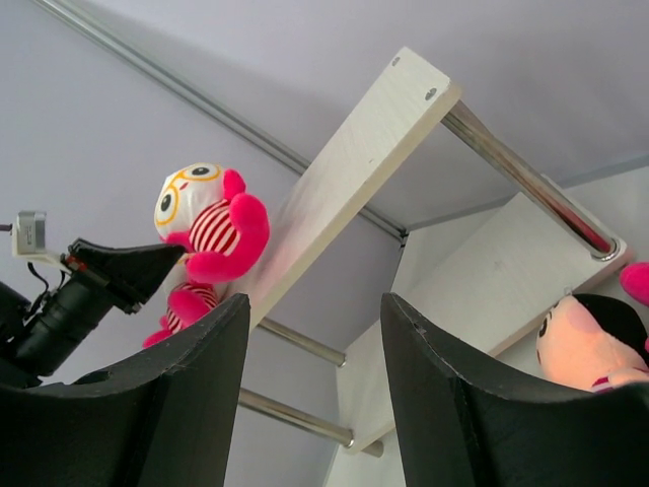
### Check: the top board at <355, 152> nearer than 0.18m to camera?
no

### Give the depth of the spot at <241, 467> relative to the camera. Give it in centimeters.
Its depth is about 73.9cm.

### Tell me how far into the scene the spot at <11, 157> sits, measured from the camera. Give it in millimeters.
About 643mm.

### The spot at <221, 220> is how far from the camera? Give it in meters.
Estimated at 0.447m.

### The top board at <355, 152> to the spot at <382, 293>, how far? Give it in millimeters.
That's roughly 560mm.

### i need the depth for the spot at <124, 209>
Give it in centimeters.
I'd say 71.2cm.

